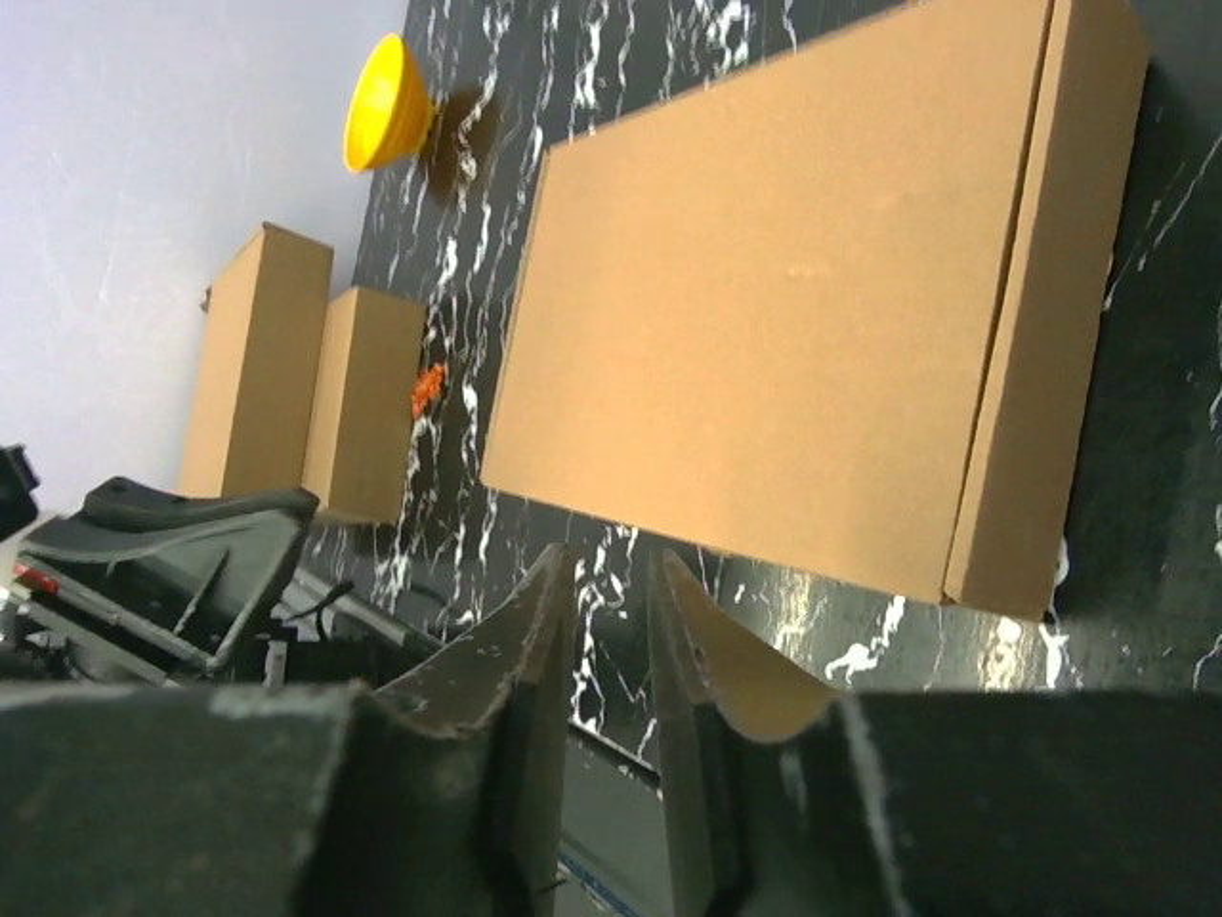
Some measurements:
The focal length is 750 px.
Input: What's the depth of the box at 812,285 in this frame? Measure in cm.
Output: In this image, the depth of the box at 812,285 is roughly 25cm.
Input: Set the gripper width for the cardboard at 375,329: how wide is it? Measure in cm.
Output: The real-world width of the cardboard at 375,329 is close to 8cm.
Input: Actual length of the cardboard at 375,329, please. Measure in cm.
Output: The longest visible dimension of the cardboard at 375,329 is 19cm.
